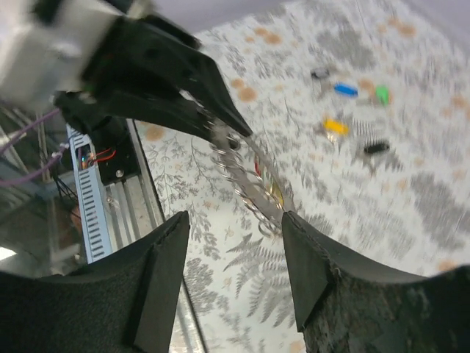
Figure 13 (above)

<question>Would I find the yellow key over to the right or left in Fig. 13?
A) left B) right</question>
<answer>B</answer>
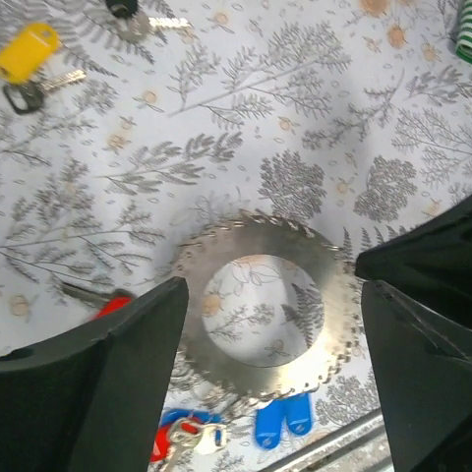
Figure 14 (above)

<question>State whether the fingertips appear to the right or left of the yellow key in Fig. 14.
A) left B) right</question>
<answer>B</answer>
